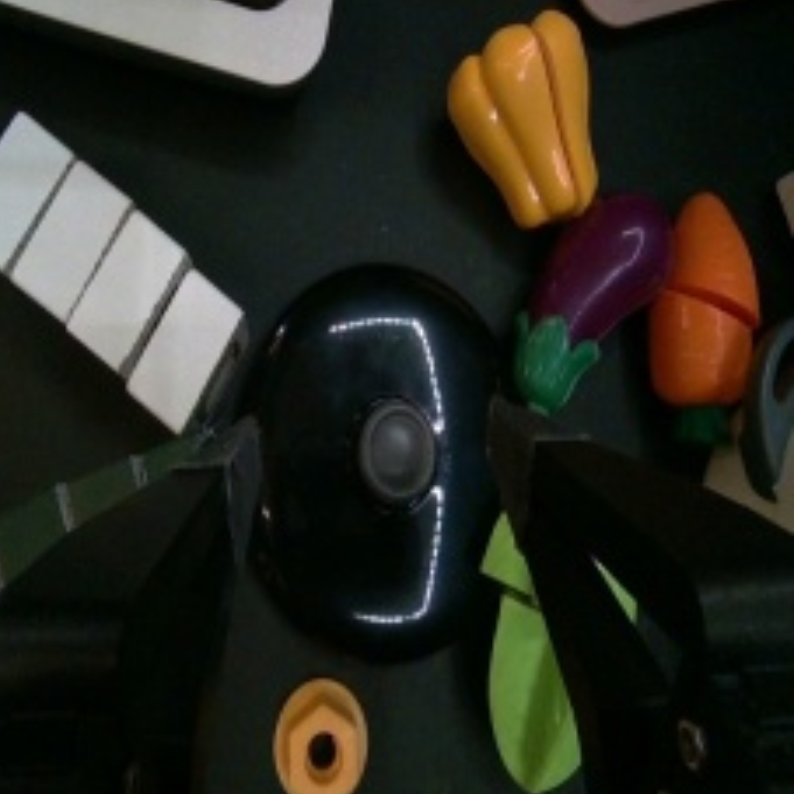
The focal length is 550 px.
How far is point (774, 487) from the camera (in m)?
0.208
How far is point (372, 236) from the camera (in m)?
0.245
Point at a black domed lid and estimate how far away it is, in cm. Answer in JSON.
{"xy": [372, 393], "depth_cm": 21.8}
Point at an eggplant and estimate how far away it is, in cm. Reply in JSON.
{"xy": [610, 264], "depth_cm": 22.0}
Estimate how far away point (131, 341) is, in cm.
18.5
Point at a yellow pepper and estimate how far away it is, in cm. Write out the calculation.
Position in the image: (519, 106)
Edge pixels: (464, 141), (585, 106)
Span in pixels = √((585 - 464)² + (141 - 106)²) = 126 px
Actual span ≈ 5.1 cm
Depth = focal length × actual span / span in pixels = 550 × 5.1 / 126 = 22.3 cm
